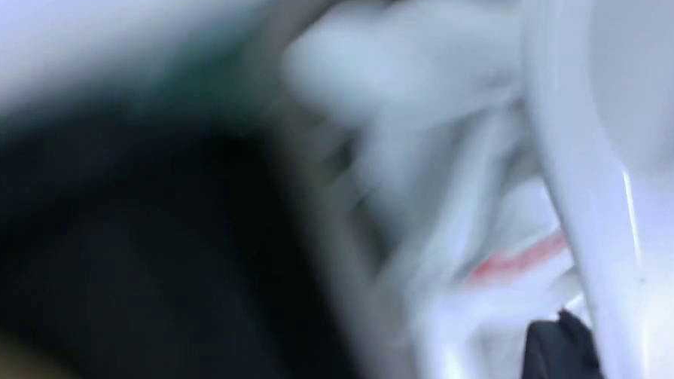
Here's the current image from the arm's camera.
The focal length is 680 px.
point column 238, row 249 distance to camera - 0.281 metres
point column 284, row 141 depth from viewpoint - 0.242 metres
Distance (point column 448, row 145, point column 379, row 34) - 0.045 metres
depth at point column 379, row 34 - 0.233 metres
point column 448, row 145 camera range - 0.239 metres
